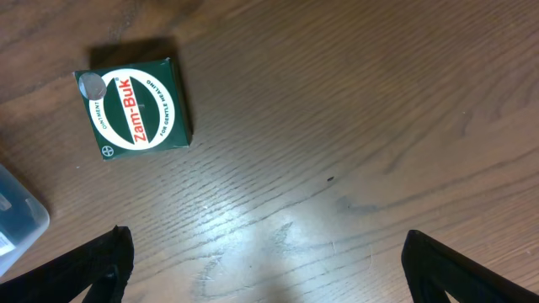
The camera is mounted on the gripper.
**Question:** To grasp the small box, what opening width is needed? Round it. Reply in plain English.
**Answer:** 6 centimetres wide.

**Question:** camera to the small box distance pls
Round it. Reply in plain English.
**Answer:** Its depth is about 18 centimetres.

